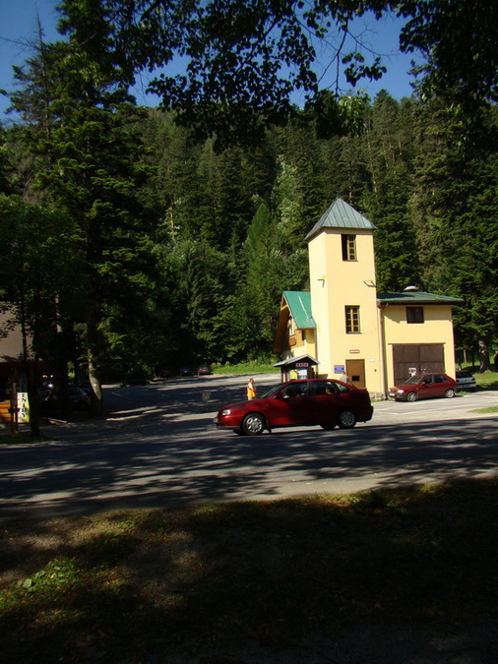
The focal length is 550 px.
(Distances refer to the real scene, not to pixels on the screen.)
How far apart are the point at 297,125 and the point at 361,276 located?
2754cm

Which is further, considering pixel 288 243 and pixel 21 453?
pixel 288 243

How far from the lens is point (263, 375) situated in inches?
2349

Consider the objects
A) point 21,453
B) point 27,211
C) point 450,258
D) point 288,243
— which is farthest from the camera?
point 288,243

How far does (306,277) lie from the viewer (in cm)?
7400

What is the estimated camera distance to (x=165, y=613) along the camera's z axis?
12.6ft

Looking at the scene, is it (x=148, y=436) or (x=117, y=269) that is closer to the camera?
(x=148, y=436)

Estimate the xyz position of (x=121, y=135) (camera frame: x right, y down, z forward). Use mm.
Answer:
(-6484, -10013, 27750)

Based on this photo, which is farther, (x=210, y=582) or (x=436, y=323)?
(x=436, y=323)

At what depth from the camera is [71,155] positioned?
27000 mm

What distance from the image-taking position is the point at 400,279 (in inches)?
2304

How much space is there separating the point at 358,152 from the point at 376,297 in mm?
47853

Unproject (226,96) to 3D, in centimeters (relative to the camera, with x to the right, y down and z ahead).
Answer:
(-34, -362, 841)

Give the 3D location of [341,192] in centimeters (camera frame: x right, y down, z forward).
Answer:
(1240, -1883, 7350)

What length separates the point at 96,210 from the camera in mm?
26484

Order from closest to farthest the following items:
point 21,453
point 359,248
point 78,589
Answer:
point 78,589 < point 21,453 < point 359,248

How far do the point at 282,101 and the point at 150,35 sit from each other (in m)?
2.16

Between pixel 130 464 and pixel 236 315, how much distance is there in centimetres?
6568

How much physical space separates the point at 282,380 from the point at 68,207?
18.6 m

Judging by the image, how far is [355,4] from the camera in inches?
305

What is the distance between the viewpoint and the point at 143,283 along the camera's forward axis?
92.1ft

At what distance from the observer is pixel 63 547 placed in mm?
4688

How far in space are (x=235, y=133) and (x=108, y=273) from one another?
1935cm
